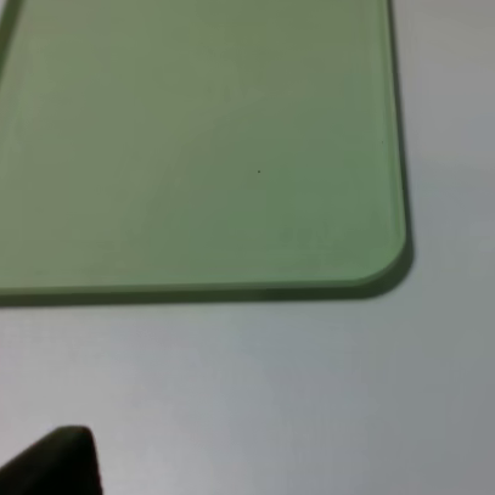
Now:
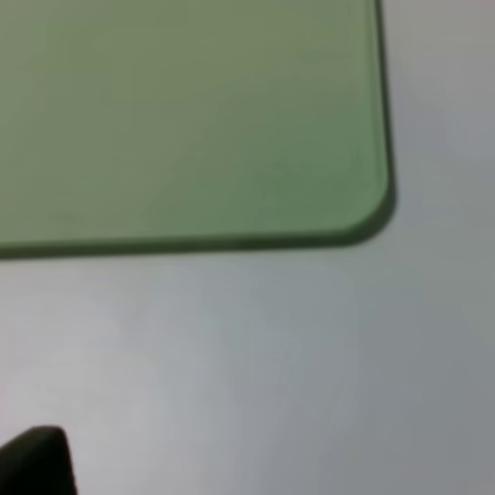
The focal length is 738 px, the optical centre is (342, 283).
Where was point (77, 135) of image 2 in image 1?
[108, 193]
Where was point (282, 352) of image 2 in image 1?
[299, 398]
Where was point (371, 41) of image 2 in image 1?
[389, 113]
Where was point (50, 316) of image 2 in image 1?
[71, 361]
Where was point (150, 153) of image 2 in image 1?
[177, 210]
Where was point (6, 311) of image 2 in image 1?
[29, 356]
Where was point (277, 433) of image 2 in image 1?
[293, 479]
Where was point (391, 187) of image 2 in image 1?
[409, 244]
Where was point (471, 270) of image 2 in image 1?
[488, 322]
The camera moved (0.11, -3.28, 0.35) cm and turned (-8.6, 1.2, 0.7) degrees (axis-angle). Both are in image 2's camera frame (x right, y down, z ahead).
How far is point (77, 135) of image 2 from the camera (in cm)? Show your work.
In image 1: (108, 193)
Lens distortion: small
With the camera's turn undone = (108, 193) rotated by (8.6, -1.2, -0.7) degrees = (82, 80)
Shift in y = 80 − 135 = -55 px
Pixels from centre = 80 − 283 = -203 px
Depth = (focal length × move down − pixels from centre × move ahead) / shift = (738 × (-3.28) − (-203) × 0.35) / (-55) = (-2420.64 − (-71.05)) / (-55) = -2349.59 / (-55) = 42.7 cm
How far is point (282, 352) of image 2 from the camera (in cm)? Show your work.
In image 1: (299, 398)
Lens distortion: small
With the camera's turn undone = (299, 398) rotated by (8.6, -1.2, -0.7) degrees = (285, 287)
Shift in y = 287 − 352 = -65 px
Pixels from centre = 287 − 283 = 4 px
Depth = (focal length × move down − pixels from centre × move ahead) / shift = (738 × (-3.28) − 4 × 0.35) / (-65) = (-2420.64 − 1.4) / (-65) = -2422.04 / (-65) = 37.3 cm
